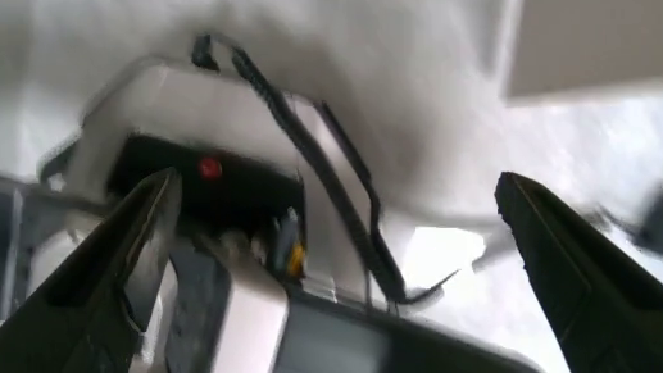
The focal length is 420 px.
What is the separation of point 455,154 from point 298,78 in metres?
0.30

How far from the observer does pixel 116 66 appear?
796mm

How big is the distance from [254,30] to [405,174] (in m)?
0.37

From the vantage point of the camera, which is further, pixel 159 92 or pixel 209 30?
pixel 209 30

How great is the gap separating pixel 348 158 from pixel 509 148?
1.046ft

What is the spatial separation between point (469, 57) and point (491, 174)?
0.650ft

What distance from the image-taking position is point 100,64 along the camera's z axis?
2.632 feet

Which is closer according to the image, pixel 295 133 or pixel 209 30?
pixel 295 133

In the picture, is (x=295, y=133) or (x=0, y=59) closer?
(x=295, y=133)

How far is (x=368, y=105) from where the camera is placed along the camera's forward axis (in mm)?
728

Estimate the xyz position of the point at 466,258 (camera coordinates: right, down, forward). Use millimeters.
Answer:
(240, 129, 759)

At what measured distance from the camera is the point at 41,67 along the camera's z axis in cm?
82.3

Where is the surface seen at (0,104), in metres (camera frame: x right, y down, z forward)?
(-0.679, -0.169, 0.820)

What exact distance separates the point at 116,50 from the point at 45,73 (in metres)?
0.17

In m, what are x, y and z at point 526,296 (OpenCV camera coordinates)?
(0.345, 0.196, 0.753)

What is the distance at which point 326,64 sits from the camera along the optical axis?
28.54 inches

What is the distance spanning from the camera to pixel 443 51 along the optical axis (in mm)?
692

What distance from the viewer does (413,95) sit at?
711 mm

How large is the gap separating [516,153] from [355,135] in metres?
0.27

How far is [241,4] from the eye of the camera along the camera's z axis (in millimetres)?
731

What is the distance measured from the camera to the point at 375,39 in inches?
27.72
